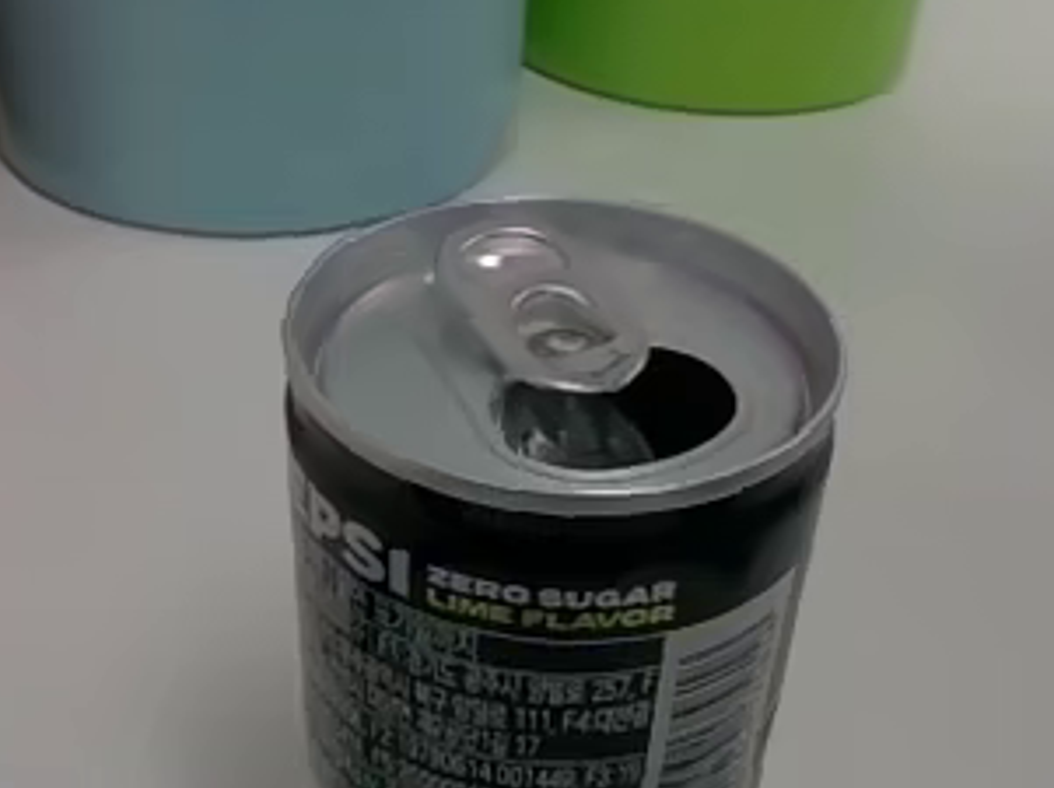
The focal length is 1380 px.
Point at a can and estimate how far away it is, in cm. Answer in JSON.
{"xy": [555, 537], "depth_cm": 10.9}
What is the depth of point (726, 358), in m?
0.129
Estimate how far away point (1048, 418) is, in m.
0.305
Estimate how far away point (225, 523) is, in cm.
26.3
